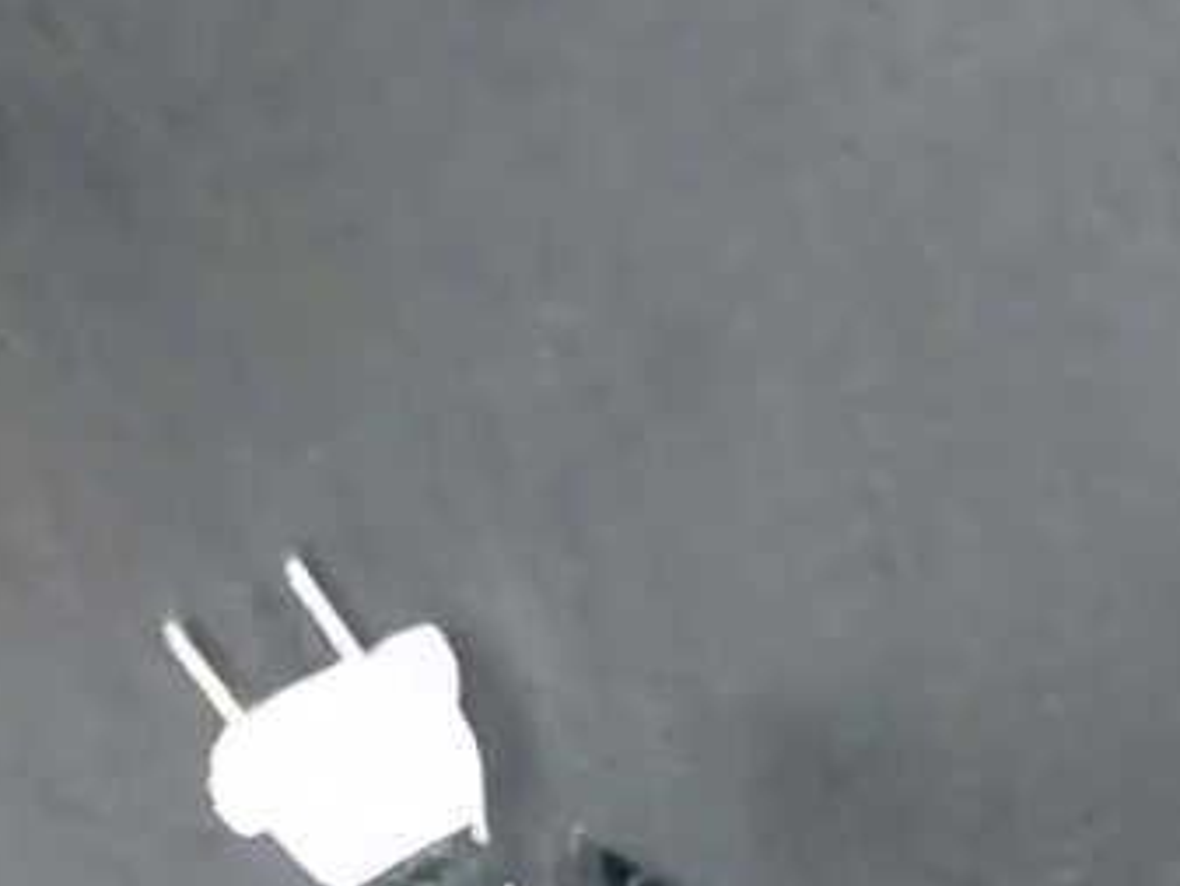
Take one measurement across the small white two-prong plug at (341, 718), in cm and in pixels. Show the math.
Real size: about 2.6 cm
Edges: (212, 756), (461, 684)
Size in pixels = sqrt((461 - 212)^2 + (756 - 684)^2) = 259 px
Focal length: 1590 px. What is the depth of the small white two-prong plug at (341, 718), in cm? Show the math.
Distance from the camera = focal length * real size / size in pixels = 1590 * 2.6 / 259 = 16.0 cm
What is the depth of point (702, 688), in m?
0.152
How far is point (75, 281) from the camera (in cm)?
13.7
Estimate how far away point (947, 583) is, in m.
0.147
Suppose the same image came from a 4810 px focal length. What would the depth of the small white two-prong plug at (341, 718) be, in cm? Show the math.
Distance from the camera = focal length * real size / size in pixels = 4810 * 2.6 / 259 = 48.3 cm
